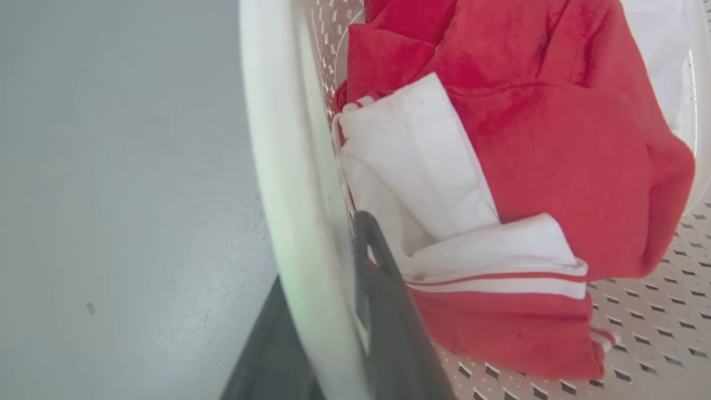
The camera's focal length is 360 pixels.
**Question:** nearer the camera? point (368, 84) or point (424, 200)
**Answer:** point (424, 200)

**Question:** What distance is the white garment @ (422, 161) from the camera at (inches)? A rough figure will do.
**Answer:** 6

